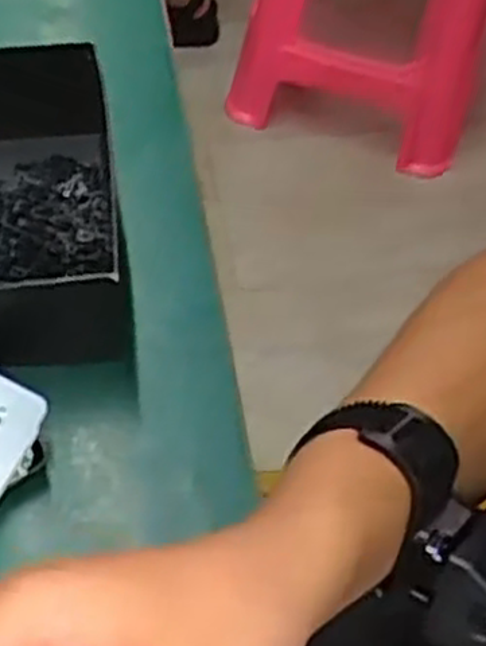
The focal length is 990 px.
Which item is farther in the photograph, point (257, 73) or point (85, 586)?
point (257, 73)

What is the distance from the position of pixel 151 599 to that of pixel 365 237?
1.36 meters

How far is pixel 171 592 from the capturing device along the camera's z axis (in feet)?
0.94

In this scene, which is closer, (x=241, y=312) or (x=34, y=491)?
(x=34, y=491)

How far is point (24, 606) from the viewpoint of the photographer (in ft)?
0.90

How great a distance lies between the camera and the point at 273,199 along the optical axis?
160.0 cm

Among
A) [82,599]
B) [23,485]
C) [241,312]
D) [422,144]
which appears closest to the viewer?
[82,599]

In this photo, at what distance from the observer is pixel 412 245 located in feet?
5.27

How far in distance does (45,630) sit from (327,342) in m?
1.24

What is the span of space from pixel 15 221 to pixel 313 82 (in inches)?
42.17

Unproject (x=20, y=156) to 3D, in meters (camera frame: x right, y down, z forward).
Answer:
(-0.150, -0.112, 0.658)

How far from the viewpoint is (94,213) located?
63.0 centimetres

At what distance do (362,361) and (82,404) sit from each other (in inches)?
37.43

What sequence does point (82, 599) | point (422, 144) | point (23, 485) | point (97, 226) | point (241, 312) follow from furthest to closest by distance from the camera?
point (422, 144)
point (241, 312)
point (97, 226)
point (23, 485)
point (82, 599)

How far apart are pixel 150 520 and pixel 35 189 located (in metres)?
0.23

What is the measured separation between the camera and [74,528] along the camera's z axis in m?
0.53

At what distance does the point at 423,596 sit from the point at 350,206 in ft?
4.27

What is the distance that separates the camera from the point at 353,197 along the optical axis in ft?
5.35

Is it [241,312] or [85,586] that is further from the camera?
[241,312]

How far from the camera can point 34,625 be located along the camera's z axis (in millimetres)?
272

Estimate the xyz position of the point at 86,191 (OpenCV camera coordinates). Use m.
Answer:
(-0.102, -0.085, 0.637)

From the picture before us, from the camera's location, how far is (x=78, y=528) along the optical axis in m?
0.53

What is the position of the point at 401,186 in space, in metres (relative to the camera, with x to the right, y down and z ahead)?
(0.266, -0.229, 1.665)
